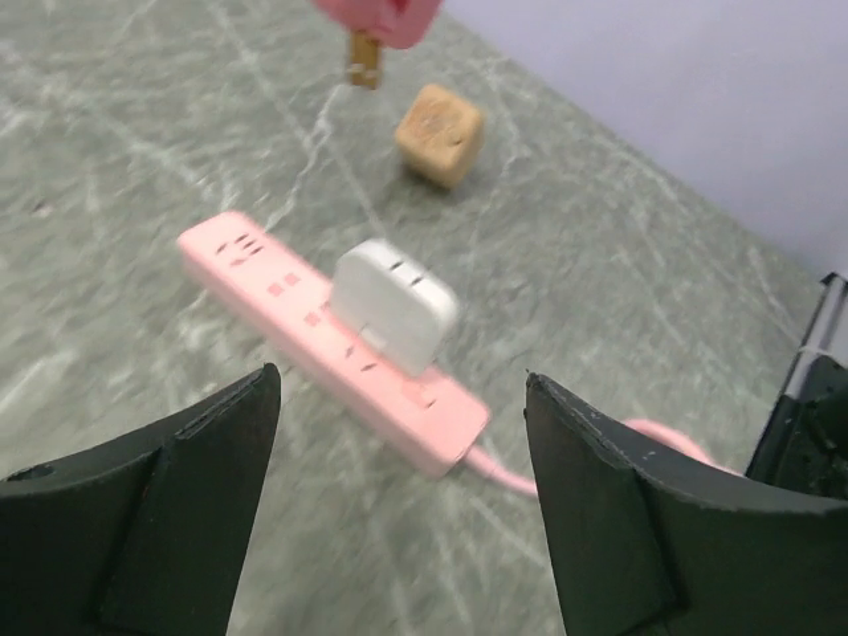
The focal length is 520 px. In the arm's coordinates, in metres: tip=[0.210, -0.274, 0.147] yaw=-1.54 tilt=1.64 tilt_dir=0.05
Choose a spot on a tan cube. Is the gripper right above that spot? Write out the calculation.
Tan cube: pixel (440, 133)
Going straight down, the gripper lands at: (321, 543)
Error right in the image ≈ 0.038 m
Error up in the image ≈ 0.292 m
Image right, in the arm's axes = (cos(yaw), sin(yaw)) = (cos(-1.54), sin(-1.54)) = (0.031, -1.000)
Image up, in the arm's axes = (-sin(yaw), cos(yaw)) = (1.000, 0.031)
Move = error right × image right + error up × image up = 0.038 × (0.031, -1.000) + 0.292 × (1.000, 0.031) = (0.293, -0.029) m
Target = tip + move = (0.210, -0.274) + (0.293, -0.029) = (0.503, -0.303) m
Length of the move = √(0.293² + (-0.029)²) = 0.294 m
Lined up (within 0.02 m)? 0.294 ≥ 0.02, so no
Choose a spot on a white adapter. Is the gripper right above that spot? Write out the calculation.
White adapter: pixel (402, 310)
Going straight down, the gripper lands at: (321, 543)
Error right in the image ≈ 0.014 m
Error up in the image ≈ 0.087 m
Image right, in the arm's axes = (cos(yaw), sin(yaw)) = (cos(-1.54), sin(-1.54)) = (0.031, -1.000)
Image up, in the arm's axes = (-sin(yaw), cos(yaw)) = (1.000, 0.031)
Move = error right × image right + error up × image up = 0.014 × (0.031, -1.000) + 0.087 × (1.000, 0.031) = (0.087, -0.011) m
Target = tip + move = (0.210, -0.274) + (0.087, -0.011) = (0.297, -0.285) m
Length of the move = √(0.087² + (-0.011)²) = 0.088 m
Lined up (within 0.02 m)? 0.088 ≥ 0.02, so no
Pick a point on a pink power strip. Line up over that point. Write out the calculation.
Pink power strip: pixel (425, 416)
Going straight down, the gripper lands at: (321, 543)
Error right in the image ≈ 0.041 m
Error up in the image ≈ 0.060 m
Image right, in the arm's axes = (cos(yaw), sin(yaw)) = (cos(-1.54), sin(-1.54)) = (0.031, -1.000)
Image up, in the arm's axes = (-sin(yaw), cos(yaw)) = (1.000, 0.031)
Move = error right × image right + error up × image up = 0.041 × (0.031, -1.000) + 0.060 × (1.000, 0.031) = (0.061, -0.039) m
Target = tip + move = (0.210, -0.274) + (0.061, -0.039) = (0.271, -0.313) m
Length of the move = √(0.061² + (-0.039)²) = 0.072 m
Lined up before moving (within 0.02 m)? 0.072 ≥ 0.02, so no
